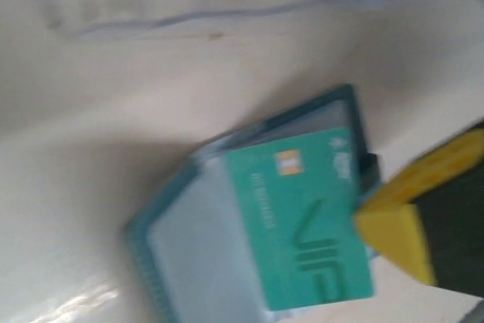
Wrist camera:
1. Does the teal credit card at pixel (295, 184) have a width larger than 0.097 metres? Reply YES or NO.
NO
